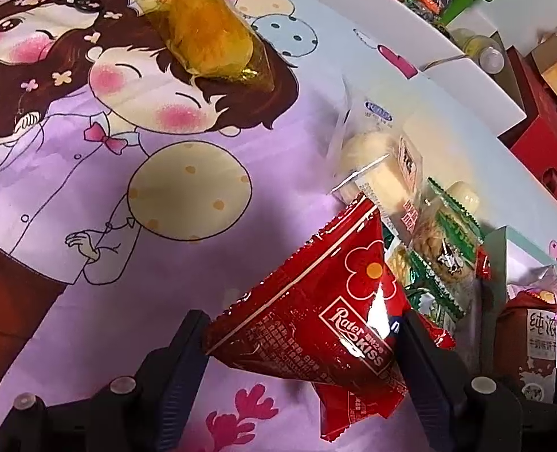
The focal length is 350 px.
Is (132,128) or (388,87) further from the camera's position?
(388,87)

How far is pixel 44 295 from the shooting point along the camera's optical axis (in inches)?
5.46

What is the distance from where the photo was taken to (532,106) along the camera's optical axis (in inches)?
16.86

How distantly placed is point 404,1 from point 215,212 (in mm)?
479

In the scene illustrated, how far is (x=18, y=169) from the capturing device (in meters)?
0.15

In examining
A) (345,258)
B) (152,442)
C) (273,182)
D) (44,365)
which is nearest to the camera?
(152,442)

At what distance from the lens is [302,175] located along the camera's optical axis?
22.3 centimetres

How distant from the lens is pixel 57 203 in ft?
0.51

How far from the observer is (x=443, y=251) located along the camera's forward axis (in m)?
0.20

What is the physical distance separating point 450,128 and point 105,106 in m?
0.33

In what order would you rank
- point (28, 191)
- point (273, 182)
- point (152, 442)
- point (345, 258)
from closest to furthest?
point (152, 442) → point (345, 258) → point (28, 191) → point (273, 182)

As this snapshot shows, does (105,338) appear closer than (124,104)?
Yes

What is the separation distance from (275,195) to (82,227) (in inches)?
4.35

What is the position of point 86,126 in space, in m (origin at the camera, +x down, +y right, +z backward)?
(-0.056, -0.109, -0.172)

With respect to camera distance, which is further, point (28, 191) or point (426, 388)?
point (28, 191)

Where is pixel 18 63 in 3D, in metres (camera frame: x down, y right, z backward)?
(-0.104, -0.170, -0.163)

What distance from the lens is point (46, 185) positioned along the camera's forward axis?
15.5 cm

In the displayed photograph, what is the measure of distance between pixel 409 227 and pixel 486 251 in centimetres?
12.3

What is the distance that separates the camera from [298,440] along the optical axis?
16.1 centimetres

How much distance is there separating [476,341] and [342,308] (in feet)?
0.67

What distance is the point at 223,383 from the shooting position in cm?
15.9

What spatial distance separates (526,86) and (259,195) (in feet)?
1.79

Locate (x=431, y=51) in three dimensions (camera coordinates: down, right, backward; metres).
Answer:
(-0.217, 0.186, -0.367)
